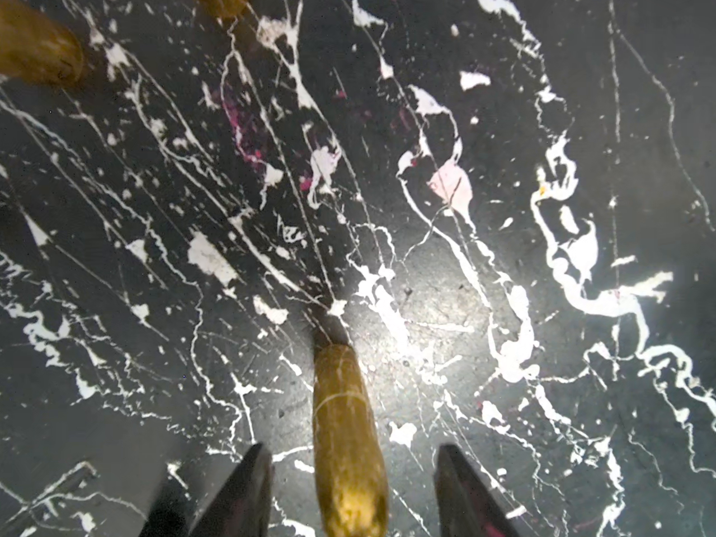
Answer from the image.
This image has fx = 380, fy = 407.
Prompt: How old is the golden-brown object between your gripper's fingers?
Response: I can't tell its age from a photo.

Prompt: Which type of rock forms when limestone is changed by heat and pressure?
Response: Marble, a metamorphic rock

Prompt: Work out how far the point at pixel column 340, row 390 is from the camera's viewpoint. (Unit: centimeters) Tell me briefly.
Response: I'd say 12.2 cm.

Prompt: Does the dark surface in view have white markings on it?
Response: Yes, it does.

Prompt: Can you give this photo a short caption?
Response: Golden-brown objects on black-and-white marbling

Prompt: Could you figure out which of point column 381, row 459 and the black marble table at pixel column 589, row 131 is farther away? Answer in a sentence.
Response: My answer is the black marble table at pixel column 589, row 131.

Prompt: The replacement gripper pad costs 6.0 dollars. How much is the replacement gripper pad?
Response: The replacement gripper pad costs 6.0 dollars.

